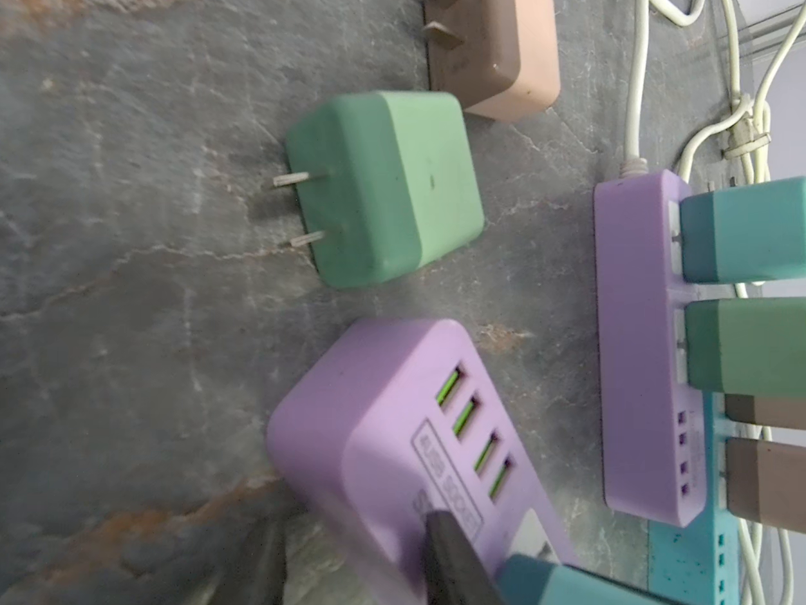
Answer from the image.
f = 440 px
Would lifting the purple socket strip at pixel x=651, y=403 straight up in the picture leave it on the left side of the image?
no
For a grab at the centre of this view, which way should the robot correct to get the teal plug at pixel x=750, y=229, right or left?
right
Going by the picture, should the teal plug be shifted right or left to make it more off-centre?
right
